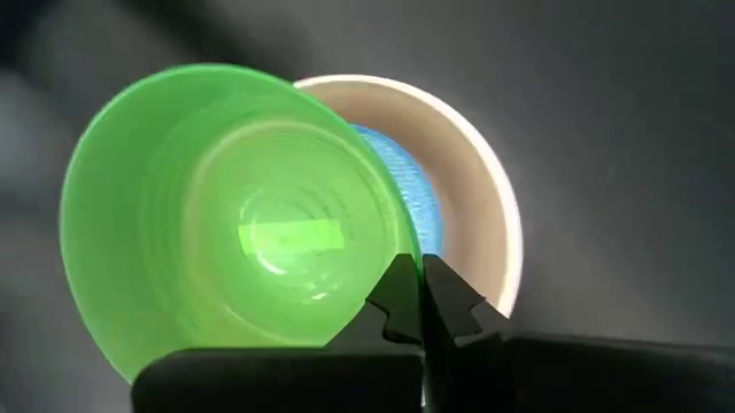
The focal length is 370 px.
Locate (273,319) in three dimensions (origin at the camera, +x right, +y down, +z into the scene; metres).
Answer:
(-0.041, 0.048, 0.160)

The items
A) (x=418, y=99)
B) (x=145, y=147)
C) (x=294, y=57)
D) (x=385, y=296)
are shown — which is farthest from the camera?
(x=294, y=57)

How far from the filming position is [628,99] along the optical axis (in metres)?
0.244

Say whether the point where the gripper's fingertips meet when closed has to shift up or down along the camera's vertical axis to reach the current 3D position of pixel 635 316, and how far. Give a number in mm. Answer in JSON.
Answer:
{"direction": "down", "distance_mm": 50}

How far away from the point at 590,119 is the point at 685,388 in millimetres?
257

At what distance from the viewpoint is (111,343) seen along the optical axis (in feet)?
0.428

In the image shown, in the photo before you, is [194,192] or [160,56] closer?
[194,192]

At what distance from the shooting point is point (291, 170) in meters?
0.151

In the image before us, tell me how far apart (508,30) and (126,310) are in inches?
11.12

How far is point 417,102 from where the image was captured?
201 millimetres

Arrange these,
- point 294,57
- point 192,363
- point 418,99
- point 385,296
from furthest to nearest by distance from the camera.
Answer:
point 294,57 > point 418,99 > point 385,296 > point 192,363

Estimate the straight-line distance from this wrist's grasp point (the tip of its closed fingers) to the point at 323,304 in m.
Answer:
0.061

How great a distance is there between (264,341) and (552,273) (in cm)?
18.9

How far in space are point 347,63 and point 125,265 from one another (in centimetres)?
21.0

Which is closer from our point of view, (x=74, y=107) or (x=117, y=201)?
(x=117, y=201)

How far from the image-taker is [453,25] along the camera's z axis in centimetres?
27.3

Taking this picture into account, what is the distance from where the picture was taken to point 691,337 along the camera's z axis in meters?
0.226

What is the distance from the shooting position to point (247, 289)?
0.161m

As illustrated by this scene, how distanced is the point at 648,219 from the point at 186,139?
0.880 ft

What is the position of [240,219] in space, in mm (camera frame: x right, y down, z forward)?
(-55, 5, 159)

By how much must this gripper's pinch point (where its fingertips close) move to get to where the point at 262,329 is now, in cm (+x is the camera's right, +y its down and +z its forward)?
(-5.6, 3.4, 5.0)

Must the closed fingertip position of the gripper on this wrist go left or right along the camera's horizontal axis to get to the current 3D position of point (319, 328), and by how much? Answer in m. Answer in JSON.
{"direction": "left", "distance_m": 0.031}

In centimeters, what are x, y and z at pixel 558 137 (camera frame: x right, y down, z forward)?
(12.9, -4.8, 25.1)

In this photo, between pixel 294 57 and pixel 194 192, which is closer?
pixel 194 192

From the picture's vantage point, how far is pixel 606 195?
242 mm

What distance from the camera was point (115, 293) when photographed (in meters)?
0.138

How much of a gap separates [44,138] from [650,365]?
45.5 centimetres
